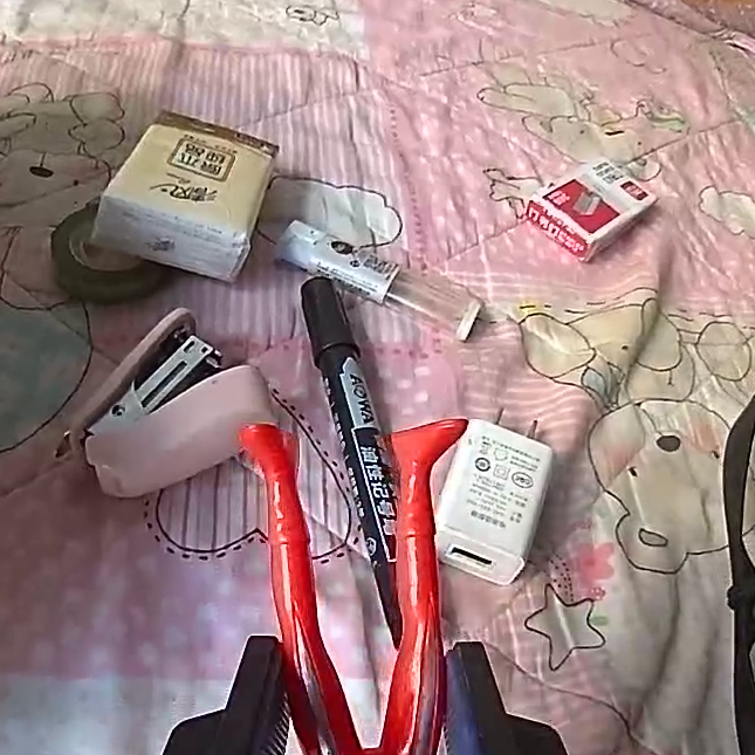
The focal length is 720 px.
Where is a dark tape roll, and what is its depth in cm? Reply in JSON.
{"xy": [96, 261], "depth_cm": 24.3}
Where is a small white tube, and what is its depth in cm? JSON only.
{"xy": [365, 267], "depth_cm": 26.4}
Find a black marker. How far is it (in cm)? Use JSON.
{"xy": [354, 431], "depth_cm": 22.5}
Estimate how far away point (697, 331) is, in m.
0.302
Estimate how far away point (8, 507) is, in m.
0.200
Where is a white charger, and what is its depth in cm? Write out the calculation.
Pixel: (494, 501)
Edge pixels: (468, 572), (510, 430)
Size in the image = √((510 − 468)² + (572 − 430)²) = 148 px
Physical size ≈ 4.7 cm
Depth = focal length × physical size ÷ size in the image = 720 × 4.7 ÷ 148 = 22.9 cm
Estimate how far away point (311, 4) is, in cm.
39.7
